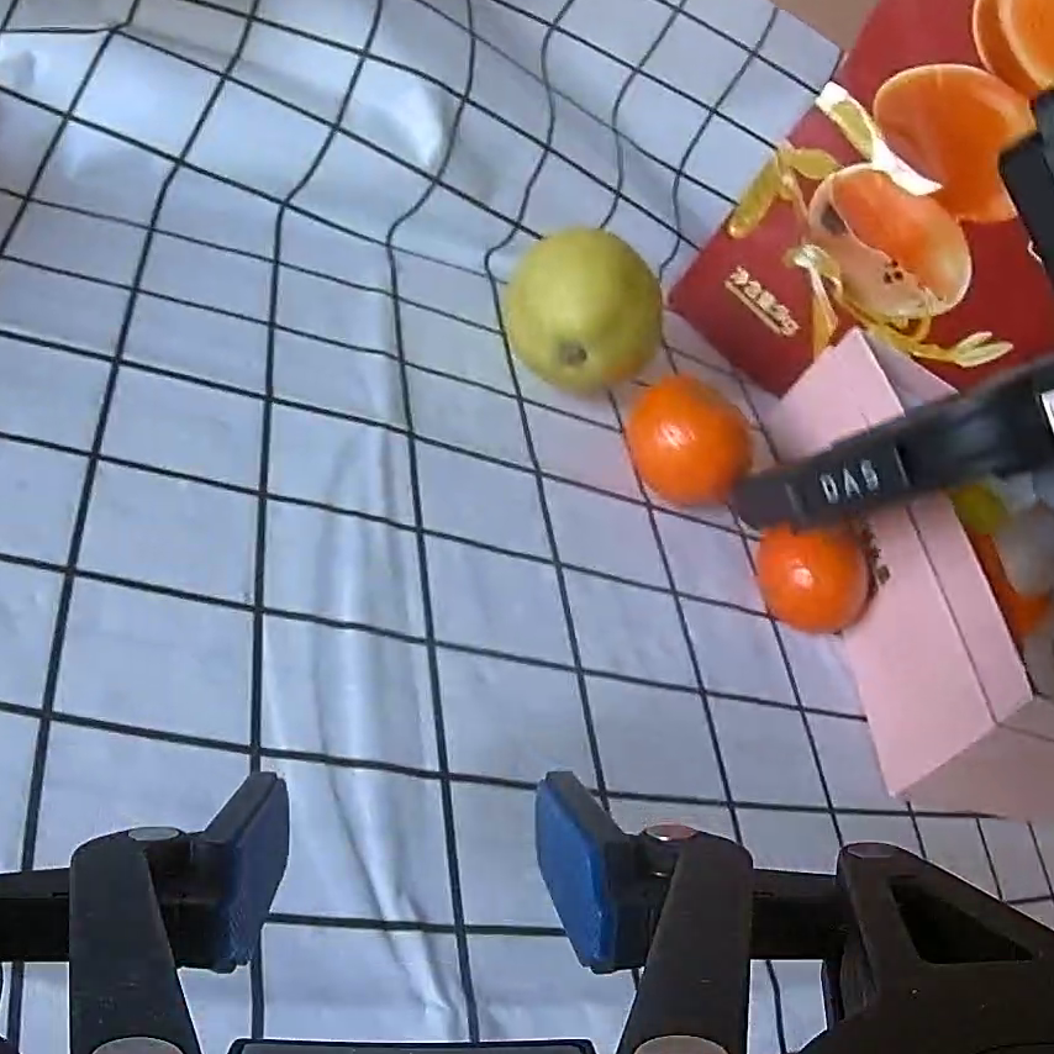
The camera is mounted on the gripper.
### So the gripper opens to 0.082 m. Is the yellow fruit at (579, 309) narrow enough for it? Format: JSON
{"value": true}

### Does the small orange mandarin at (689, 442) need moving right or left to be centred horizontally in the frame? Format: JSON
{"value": "left"}

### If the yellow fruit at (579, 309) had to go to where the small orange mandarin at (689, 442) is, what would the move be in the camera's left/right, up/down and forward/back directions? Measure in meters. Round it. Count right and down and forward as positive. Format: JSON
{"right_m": 0.04, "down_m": 0.05, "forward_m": 0.00}

